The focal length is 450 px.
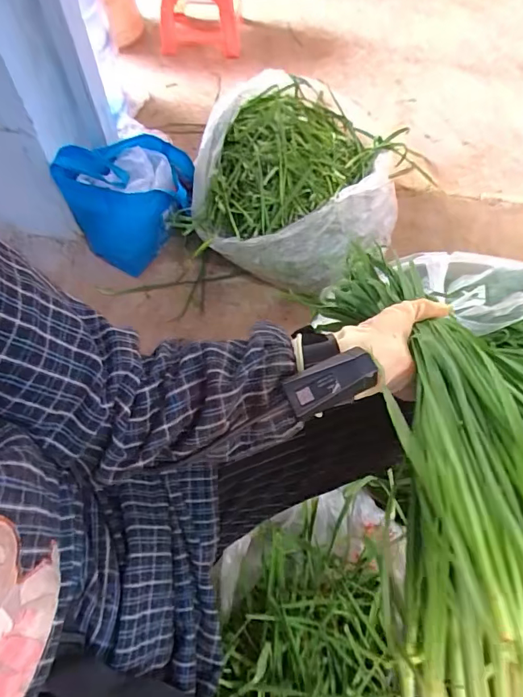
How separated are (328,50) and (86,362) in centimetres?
165.0

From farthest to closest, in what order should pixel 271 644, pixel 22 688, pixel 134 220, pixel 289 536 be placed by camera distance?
1. pixel 134 220
2. pixel 289 536
3. pixel 271 644
4. pixel 22 688

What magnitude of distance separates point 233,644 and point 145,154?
89.2 centimetres

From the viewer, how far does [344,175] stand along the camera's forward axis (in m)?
1.018

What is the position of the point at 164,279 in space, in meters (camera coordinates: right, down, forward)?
(-0.235, -0.166, 1.086)

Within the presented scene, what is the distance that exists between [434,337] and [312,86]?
2.941ft

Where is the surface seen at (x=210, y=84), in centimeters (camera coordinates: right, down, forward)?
(-14.8, -75.6, 129.4)

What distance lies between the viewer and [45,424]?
291 millimetres

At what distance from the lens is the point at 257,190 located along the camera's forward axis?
95.3 centimetres

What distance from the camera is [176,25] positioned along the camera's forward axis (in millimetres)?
1380

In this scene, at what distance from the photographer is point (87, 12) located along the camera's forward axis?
3.356ft

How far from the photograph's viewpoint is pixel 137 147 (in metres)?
0.936

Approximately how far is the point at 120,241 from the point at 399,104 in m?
0.945

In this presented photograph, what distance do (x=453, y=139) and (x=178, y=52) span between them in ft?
2.861

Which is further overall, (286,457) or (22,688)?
(286,457)

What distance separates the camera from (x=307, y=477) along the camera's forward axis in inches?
18.25

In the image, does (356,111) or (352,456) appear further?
(356,111)

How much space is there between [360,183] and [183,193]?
37.4 centimetres

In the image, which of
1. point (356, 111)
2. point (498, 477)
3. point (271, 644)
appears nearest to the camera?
point (498, 477)

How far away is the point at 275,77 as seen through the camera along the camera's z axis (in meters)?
0.964

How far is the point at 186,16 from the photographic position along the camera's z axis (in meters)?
1.414

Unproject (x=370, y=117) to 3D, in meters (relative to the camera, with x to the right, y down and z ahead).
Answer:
(0.322, -0.677, 1.326)

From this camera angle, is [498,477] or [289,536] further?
[289,536]
